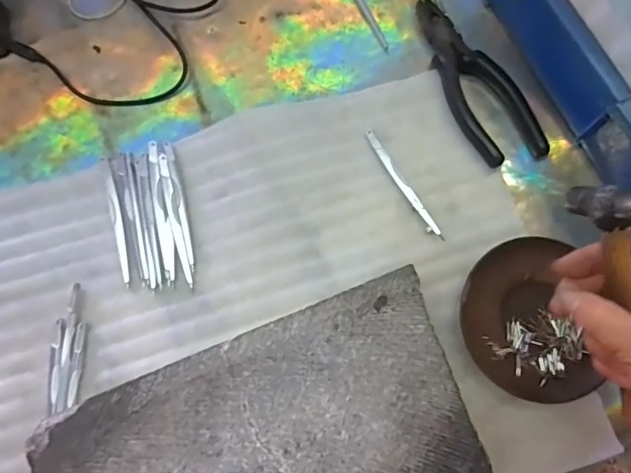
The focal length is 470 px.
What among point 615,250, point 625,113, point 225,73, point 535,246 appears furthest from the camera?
point 225,73

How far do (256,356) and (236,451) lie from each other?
54 millimetres

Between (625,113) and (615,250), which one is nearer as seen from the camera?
(615,250)

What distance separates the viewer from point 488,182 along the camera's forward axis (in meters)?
0.363

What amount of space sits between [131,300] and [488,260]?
0.267 metres

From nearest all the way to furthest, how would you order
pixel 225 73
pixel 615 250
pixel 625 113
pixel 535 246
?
pixel 615 250 < pixel 625 113 < pixel 535 246 < pixel 225 73

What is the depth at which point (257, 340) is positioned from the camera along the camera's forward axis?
0.290 metres

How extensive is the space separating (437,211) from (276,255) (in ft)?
0.425

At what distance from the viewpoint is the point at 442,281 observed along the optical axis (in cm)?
34.9

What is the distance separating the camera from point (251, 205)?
369mm

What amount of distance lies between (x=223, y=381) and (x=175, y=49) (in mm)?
278

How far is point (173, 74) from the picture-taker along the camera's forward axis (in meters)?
0.404

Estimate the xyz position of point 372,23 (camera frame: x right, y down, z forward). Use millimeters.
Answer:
(51, -188, 411)

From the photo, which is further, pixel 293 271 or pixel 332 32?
pixel 332 32

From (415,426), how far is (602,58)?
0.896 ft

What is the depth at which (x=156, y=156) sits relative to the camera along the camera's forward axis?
0.375m

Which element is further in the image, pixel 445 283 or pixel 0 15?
pixel 0 15

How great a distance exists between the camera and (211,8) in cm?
42.4

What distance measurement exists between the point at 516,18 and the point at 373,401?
1.122 ft

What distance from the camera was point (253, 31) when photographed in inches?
16.35

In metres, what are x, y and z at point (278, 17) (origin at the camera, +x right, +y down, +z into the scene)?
(-0.031, -0.193, 0.419)

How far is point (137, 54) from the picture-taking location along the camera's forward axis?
41.1 cm

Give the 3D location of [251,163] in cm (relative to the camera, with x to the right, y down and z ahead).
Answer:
(-4.9, -5.7, 37.4)
